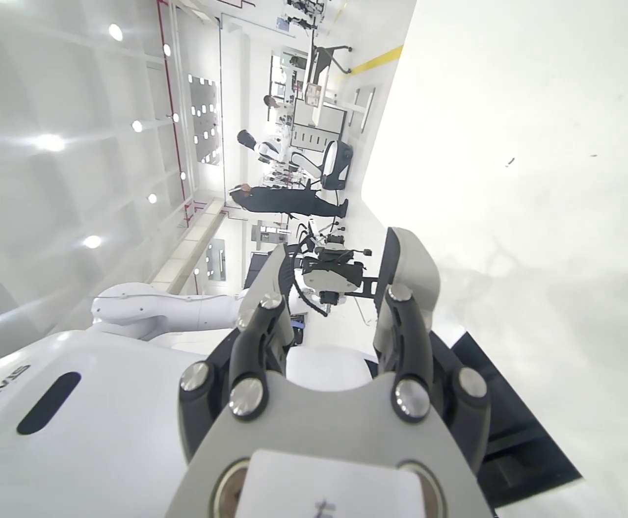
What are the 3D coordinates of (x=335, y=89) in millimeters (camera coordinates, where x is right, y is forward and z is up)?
(53, 4089, 2870)

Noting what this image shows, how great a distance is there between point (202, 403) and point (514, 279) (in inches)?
12.06

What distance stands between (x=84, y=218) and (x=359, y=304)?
5557 mm

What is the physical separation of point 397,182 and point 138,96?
7262 millimetres

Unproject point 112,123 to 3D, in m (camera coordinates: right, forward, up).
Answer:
(-4.622, 4.581, 2.485)

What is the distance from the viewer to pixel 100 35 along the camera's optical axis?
420.1cm

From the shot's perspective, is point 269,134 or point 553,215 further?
point 269,134

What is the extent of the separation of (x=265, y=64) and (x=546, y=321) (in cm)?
772.8

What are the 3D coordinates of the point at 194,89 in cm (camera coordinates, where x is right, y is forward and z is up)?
(-378.4, 595.1, 416.1)

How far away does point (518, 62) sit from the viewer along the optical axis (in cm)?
27.0

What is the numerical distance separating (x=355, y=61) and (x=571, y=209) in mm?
4087

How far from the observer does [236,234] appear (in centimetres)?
582.0

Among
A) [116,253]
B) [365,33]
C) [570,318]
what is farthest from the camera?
[116,253]

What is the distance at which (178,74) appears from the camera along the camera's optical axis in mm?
5751

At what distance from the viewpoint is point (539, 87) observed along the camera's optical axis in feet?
0.800

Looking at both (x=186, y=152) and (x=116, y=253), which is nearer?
(x=116, y=253)

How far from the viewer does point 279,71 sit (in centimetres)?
579.4

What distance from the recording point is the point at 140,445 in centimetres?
28.1

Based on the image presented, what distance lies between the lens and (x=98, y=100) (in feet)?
14.065

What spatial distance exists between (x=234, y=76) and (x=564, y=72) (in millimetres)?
7697

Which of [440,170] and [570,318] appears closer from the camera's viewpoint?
[570,318]

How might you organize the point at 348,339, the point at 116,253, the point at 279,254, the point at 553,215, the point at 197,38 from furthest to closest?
the point at 197,38, the point at 116,253, the point at 348,339, the point at 553,215, the point at 279,254

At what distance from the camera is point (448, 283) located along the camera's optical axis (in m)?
0.337
